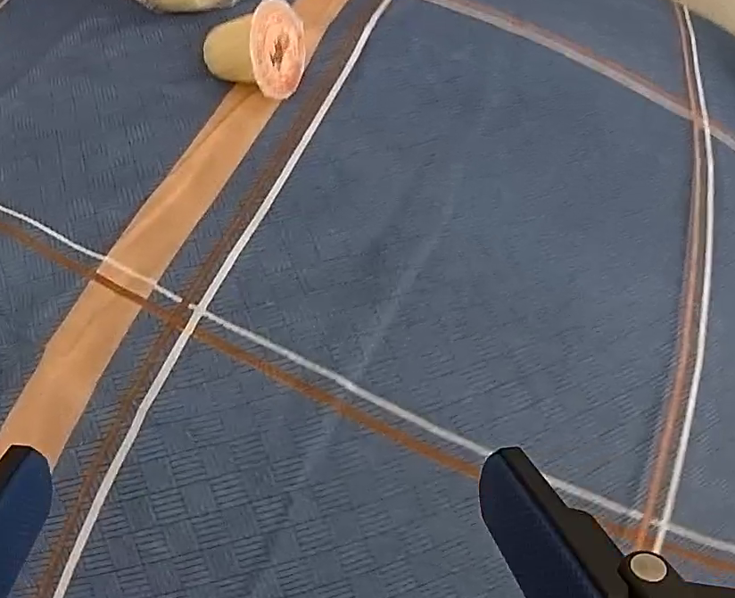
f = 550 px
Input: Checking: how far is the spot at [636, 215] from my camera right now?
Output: It's 0.238 m away.
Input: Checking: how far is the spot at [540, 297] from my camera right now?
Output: It's 0.214 m away.
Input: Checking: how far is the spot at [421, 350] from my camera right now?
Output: It's 0.199 m away.
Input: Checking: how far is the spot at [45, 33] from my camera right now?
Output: It's 0.247 m away.
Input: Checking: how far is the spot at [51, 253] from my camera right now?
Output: It's 0.192 m away.
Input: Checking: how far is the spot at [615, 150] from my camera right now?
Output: It's 0.253 m away.
